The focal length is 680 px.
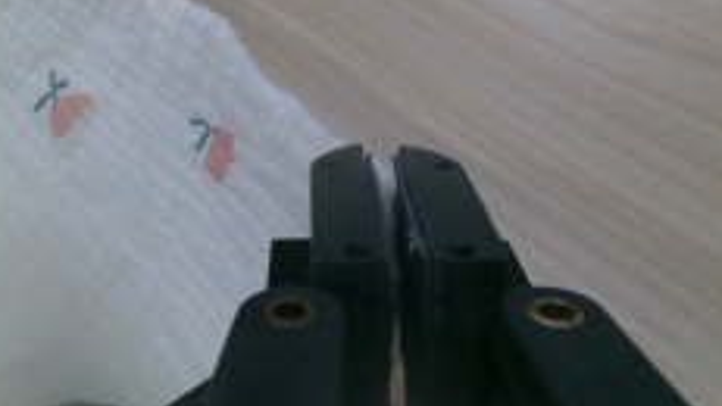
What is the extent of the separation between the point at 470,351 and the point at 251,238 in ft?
0.341

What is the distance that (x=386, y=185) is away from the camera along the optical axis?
0.103m

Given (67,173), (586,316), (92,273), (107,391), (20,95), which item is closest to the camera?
(586,316)

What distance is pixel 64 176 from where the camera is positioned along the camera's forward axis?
203mm

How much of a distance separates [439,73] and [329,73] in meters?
0.034

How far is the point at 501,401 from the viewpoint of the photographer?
0.075m

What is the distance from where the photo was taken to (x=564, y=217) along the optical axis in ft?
0.543

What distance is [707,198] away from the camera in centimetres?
16.1

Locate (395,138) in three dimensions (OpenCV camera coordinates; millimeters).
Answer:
(9, -18, 189)

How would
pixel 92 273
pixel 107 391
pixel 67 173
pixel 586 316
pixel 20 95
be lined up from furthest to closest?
pixel 20 95 → pixel 67 173 → pixel 92 273 → pixel 107 391 → pixel 586 316

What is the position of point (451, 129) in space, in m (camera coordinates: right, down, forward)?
(0.024, -0.020, 0.187)

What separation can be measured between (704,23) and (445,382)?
0.504ft

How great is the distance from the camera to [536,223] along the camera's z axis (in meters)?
0.166

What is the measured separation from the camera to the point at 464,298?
78 millimetres

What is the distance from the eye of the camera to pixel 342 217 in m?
0.086

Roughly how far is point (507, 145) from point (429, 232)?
4.04 inches

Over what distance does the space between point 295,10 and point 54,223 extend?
0.341 feet

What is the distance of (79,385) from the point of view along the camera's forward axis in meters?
0.165

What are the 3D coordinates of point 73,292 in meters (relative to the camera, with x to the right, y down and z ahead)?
(-0.078, 0.024, 0.180)

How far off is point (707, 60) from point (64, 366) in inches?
7.22

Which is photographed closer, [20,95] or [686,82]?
[686,82]

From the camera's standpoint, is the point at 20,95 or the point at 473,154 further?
the point at 20,95
